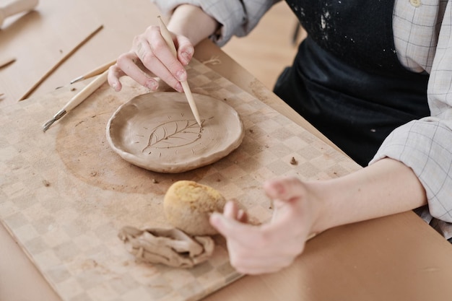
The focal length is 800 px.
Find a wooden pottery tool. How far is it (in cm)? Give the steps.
Location: (184, 84)
Opposite edges: (159, 16), (200, 125)
Span in pixels = √((200 - 159)² + (125 - 16)²) = 116 px
Physical span ≈ 15.3 cm
Distance from the camera = focal length · physical span / span in pixels = 800 · 15.3 / 116 = 105.5 cm
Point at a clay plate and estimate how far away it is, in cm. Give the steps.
Location: (173, 131)
Opposite edges: (107, 131), (242, 131)
Span in pixels = 242 - 107 = 135 px
Physical span ≈ 17.2 cm
Distance from the camera = focal length · physical span / span in pixels = 800 · 17.2 / 135 = 101.9 cm
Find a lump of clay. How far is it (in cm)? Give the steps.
Location: (167, 246)
Opposite edges: (119, 237), (211, 252)
Span in pixels = √((211 - 119)² + (252 - 237)²) = 93 px
Physical span ≈ 9.8 cm
Distance from the camera = focal length · physical span / span in pixels = 800 · 9.8 / 93 = 84.3 cm
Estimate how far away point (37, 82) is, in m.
1.138
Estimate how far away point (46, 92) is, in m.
1.121
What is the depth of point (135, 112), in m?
1.045
